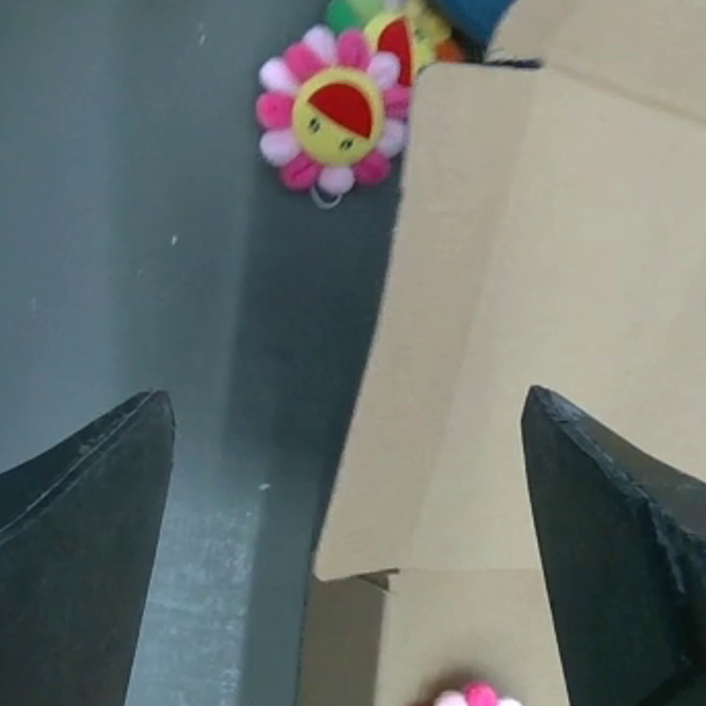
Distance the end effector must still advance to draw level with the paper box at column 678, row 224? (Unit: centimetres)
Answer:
Close to 13.7 cm.
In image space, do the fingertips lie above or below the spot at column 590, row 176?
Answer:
In the image, the fingertips are below the spot at column 590, row 176.
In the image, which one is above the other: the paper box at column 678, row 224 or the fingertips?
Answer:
The paper box at column 678, row 224 appears above the fingertips in the image.
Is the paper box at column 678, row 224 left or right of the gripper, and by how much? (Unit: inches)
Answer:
Best guess: 4.9 in to the right.
